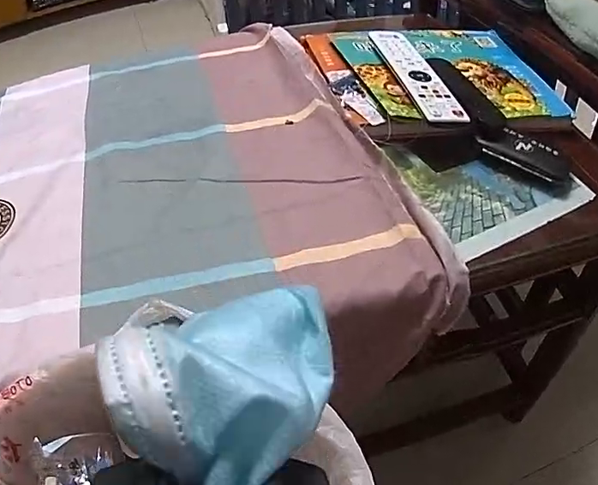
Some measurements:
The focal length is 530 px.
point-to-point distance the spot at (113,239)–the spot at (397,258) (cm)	24.1
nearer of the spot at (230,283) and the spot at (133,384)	spot at (133,384)
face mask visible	yes
